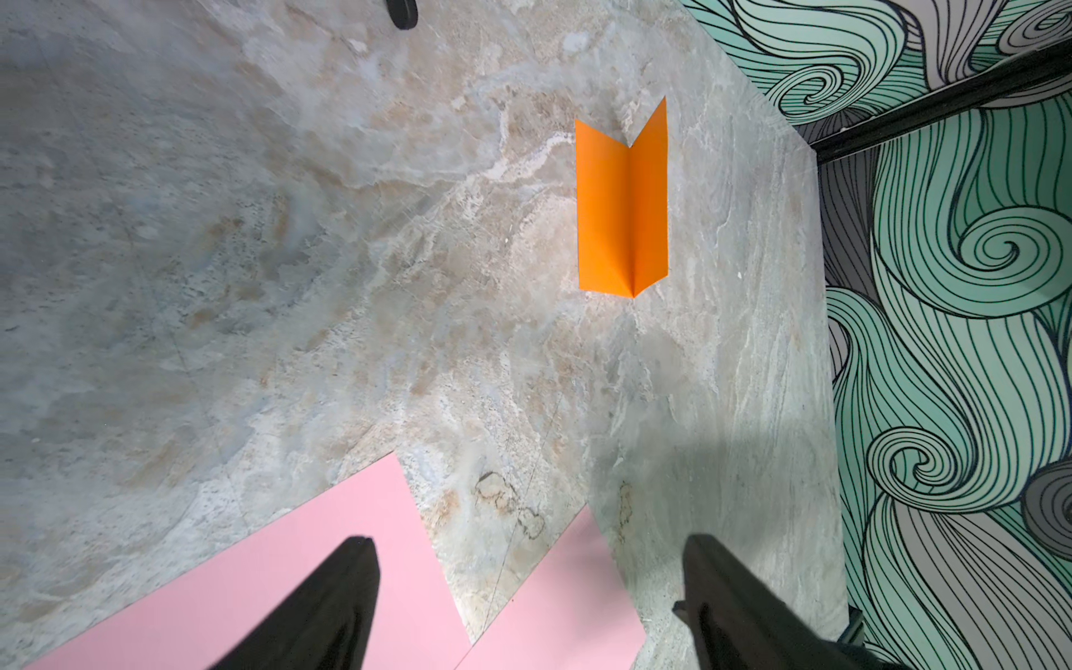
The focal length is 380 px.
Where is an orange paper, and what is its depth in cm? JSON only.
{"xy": [623, 249], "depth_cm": 29.9}
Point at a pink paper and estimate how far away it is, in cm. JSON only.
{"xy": [191, 620], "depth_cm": 14.1}
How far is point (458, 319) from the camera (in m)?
0.209
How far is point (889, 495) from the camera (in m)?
0.597
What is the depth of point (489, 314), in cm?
22.2
